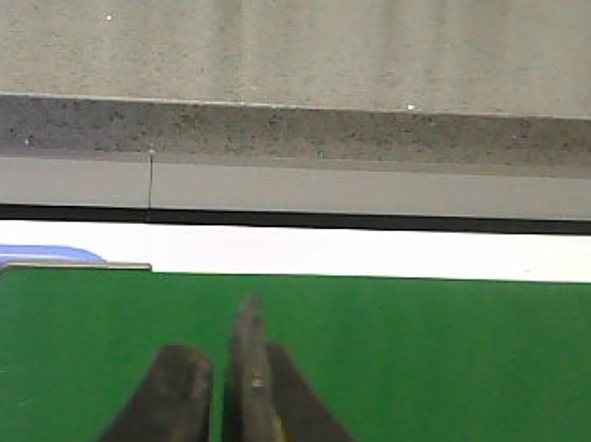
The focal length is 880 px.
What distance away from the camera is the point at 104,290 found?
0.420m

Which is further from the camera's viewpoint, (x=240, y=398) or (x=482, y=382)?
(x=482, y=382)

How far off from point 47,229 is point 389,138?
0.801ft

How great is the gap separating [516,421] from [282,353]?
11.03 inches

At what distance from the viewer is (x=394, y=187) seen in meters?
0.627

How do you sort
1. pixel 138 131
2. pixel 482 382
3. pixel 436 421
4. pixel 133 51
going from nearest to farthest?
pixel 436 421, pixel 482 382, pixel 138 131, pixel 133 51

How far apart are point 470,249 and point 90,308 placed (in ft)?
1.026

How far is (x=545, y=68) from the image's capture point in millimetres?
715

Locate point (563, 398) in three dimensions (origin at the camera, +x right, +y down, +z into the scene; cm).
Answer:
(11.2, 7.5, 38.6)

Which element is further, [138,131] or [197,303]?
[138,131]

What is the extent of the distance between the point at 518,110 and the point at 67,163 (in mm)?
314

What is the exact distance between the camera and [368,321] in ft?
1.382

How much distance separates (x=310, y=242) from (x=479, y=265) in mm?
115

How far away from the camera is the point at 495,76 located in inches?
27.01

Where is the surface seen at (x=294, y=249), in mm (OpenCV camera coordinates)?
(-1, 20, 607)

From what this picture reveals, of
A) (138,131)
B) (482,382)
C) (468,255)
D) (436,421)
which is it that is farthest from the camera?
(468,255)

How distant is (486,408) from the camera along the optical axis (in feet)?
1.227

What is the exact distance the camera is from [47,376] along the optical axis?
36.2 cm

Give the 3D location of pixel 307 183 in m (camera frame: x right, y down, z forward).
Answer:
(0.008, -0.027, 0.619)

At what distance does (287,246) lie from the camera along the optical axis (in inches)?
24.04

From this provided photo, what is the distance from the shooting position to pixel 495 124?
0.609m

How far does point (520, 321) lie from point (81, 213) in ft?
1.049
